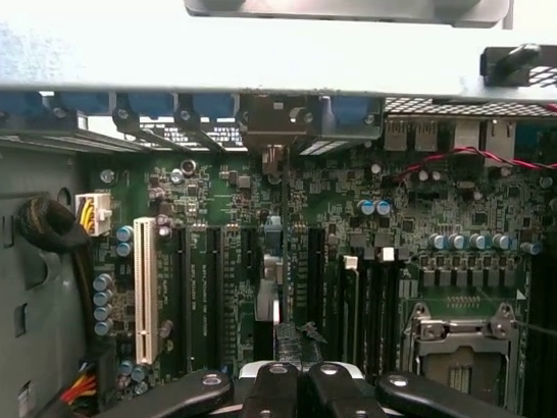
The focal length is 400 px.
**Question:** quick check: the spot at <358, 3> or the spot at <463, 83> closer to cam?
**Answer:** the spot at <463, 83>

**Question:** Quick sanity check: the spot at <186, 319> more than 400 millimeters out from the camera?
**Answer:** no

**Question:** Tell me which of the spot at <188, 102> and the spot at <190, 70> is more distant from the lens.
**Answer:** the spot at <188, 102>

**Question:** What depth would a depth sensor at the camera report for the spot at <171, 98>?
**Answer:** 124 millimeters

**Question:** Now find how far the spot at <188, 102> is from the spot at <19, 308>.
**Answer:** 133 millimeters

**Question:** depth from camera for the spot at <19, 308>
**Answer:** 183 millimeters

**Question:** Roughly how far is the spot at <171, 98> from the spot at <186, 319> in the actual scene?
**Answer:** 159 millimeters

